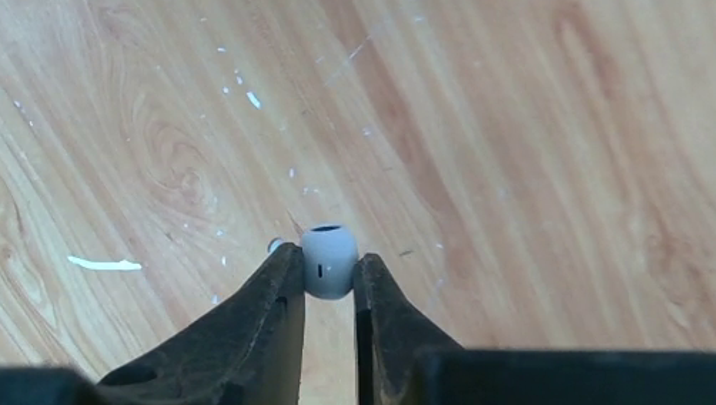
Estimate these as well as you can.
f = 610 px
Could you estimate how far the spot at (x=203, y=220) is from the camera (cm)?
about 29.3 cm
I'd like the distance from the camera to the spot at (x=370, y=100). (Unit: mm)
about 286 mm
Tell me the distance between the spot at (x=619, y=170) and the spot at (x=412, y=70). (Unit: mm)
about 119 mm
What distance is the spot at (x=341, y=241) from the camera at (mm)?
about 148 mm
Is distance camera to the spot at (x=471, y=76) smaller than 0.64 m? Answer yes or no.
yes
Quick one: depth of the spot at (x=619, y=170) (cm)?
about 31.0 cm
